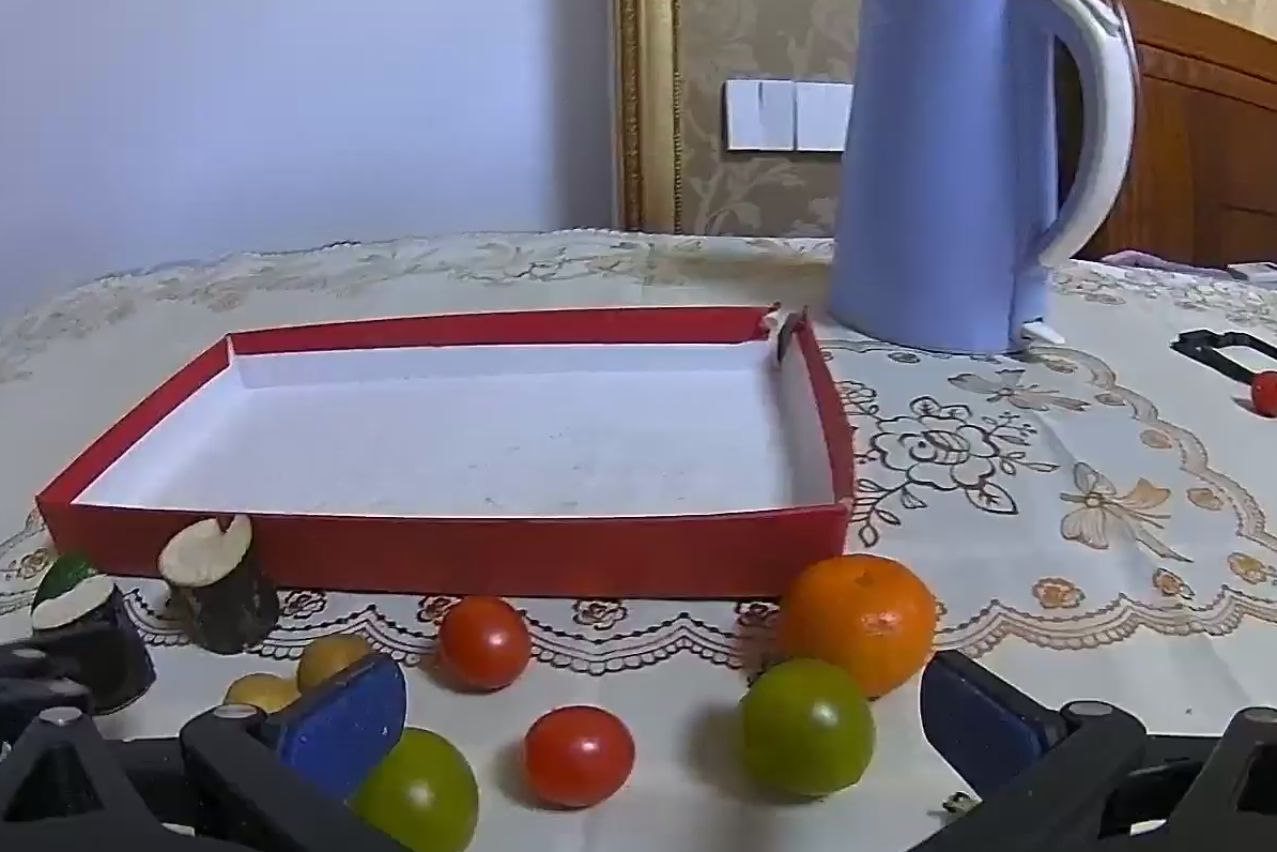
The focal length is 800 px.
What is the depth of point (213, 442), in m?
0.359
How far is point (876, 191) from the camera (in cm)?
44.4
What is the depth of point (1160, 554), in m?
0.268
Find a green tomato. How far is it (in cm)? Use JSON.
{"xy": [808, 728], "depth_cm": 17.6}
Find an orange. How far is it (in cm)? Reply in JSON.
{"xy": [855, 612], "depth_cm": 20.7}
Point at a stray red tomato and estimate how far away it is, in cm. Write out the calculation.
Pixel: (581, 752)
Opposite edges: (523, 757), (634, 757)
Size in pixels = 634 - 523 = 111 px
Actual size: about 2.6 cm
Distance from the camera = focal length * actual size / size in pixels = 800 * 2.6 / 111 = 18.7 cm
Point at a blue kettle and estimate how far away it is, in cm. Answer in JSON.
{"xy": [950, 230], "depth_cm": 42.5}
